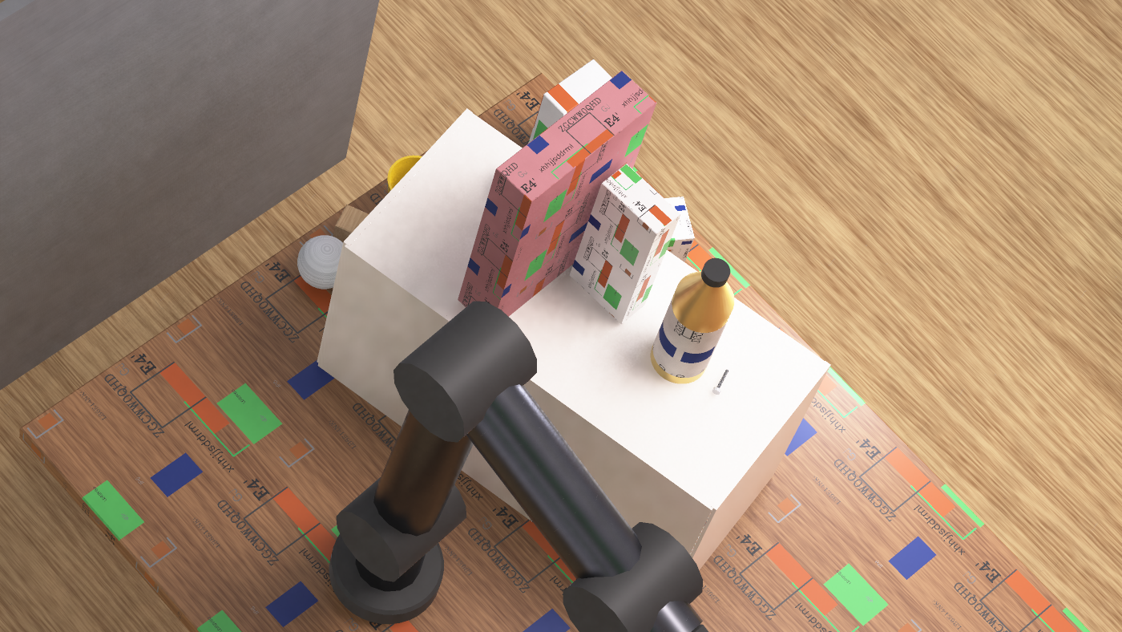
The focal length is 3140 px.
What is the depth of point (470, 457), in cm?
377.6
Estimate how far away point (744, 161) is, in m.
4.85
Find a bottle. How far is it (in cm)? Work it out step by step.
Pixel: (693, 323)
Opposite edges: (667, 308), (722, 332)
Apparent span = √((722 - 667)² + (332 - 308)²) = 60 px
Real span ≈ 6.7 cm
Distance = focal length · real span / apparent span = 3140 · 6.7 / 60 = 350.6 cm
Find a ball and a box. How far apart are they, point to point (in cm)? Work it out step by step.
Ball: at (320, 261), depth ≈ 385.0 cm
Box: at (624, 243), depth ≈ 349.5 cm
Offset in the image plane ≈ 36.7 cm
Depth offset = 385.0 - 349.5 = 35.5 cm
Straight-line distance = √(offset in the image plane² + depth offset²) = √(36.7² + 35.5²) = 51.1 cm
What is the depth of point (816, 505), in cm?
387.5
